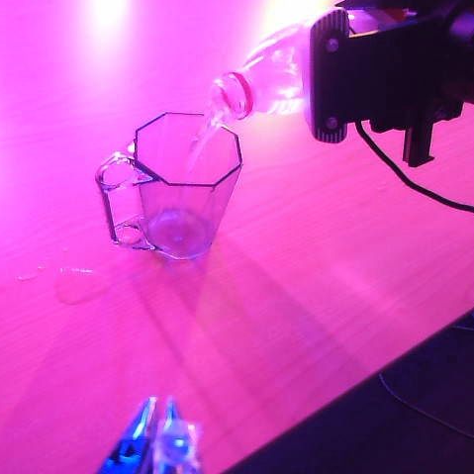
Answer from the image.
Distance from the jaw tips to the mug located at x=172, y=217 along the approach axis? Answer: 0.234 m
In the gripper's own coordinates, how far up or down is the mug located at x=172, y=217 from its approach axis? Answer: down by 0.069 m
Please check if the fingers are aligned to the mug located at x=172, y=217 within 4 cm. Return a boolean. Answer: false
